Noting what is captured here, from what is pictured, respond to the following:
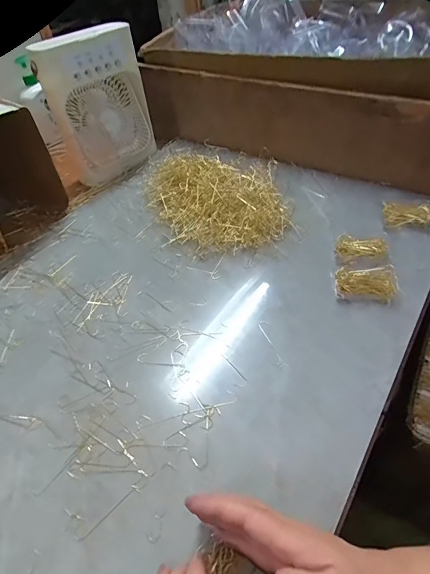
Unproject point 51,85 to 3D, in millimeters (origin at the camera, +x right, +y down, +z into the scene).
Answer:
(-300, -369, 671)

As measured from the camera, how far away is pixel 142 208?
68.4 centimetres

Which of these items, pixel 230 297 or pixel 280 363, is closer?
pixel 280 363

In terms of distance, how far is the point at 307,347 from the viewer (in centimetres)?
44.0

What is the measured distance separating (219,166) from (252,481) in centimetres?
52.5

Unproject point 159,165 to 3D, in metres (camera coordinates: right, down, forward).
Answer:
(-0.113, -0.245, 0.738)

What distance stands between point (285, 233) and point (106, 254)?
0.295 metres

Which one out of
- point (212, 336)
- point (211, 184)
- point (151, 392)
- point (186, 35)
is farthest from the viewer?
point (186, 35)

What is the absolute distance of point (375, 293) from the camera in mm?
476

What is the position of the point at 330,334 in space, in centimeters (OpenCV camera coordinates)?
(14.2, 5.9, 45.2)

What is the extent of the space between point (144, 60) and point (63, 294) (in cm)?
60.3

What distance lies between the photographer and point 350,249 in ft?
1.742

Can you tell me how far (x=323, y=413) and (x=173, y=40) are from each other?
2.780 feet

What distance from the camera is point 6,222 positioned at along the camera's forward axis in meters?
0.706

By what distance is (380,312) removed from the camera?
463 mm

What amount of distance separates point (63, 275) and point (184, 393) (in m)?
0.294

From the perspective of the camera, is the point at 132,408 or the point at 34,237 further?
the point at 34,237

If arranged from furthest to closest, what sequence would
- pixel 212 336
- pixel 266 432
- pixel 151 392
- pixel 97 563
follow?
pixel 212 336 → pixel 151 392 → pixel 266 432 → pixel 97 563

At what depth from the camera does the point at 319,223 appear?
24.33 inches

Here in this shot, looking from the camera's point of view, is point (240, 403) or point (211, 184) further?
point (211, 184)

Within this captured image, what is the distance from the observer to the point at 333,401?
1.293 ft

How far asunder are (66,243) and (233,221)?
0.289 meters

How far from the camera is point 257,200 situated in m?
0.612
